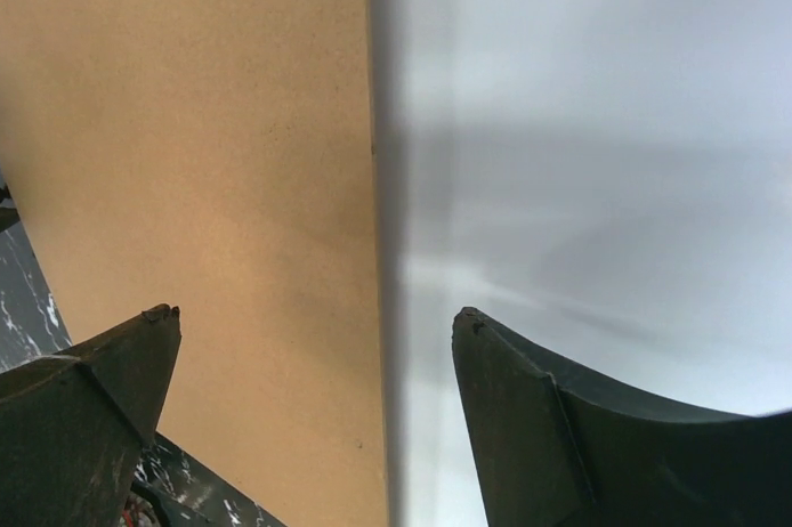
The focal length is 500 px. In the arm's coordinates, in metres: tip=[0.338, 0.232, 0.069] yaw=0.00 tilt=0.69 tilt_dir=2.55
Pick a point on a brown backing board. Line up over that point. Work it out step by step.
Brown backing board: at (170, 92)
Going straight down, the gripper lands at: (372, 266)
Gap right in the image ≈ -0.092 m
Gap up in the image ≈ 0.051 m
Image right, in the arm's axes = (cos(yaw), sin(yaw)) = (cos(0.00), sin(0.00)) = (1.000, 0.000)
Image up, in the arm's axes = (-sin(yaw), cos(yaw)) = (0.000, 1.000)
Move = gap right · image right + gap up · image up = -0.092 · (1.000, 0.000) + 0.051 · (0.000, 1.000) = (-0.092, 0.051) m
Target = tip + move = (0.338, 0.232) + (-0.092, 0.051) = (0.246, 0.283) m
Distance to move = √((-0.092)² + 0.051²) = 0.105 m
Lined up to begin with (within 0.02 m)? 0.105 ≥ 0.02, so no
